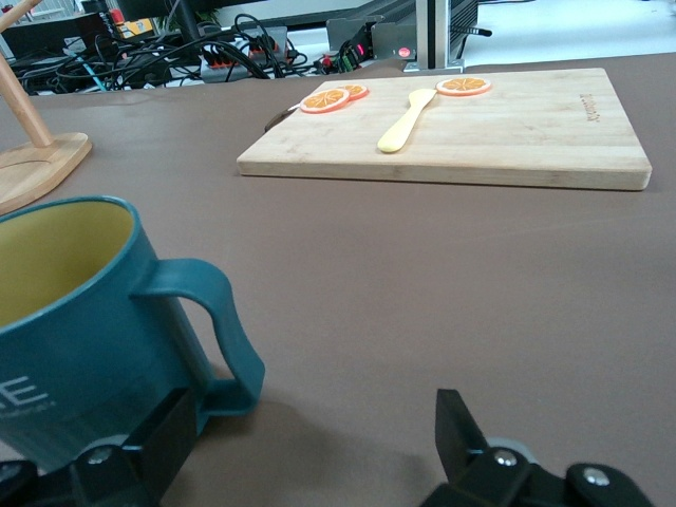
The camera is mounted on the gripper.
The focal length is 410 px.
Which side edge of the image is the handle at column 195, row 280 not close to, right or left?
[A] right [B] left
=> A
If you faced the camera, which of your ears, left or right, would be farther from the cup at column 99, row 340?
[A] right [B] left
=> B
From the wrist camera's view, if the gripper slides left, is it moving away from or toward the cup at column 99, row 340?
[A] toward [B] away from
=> A
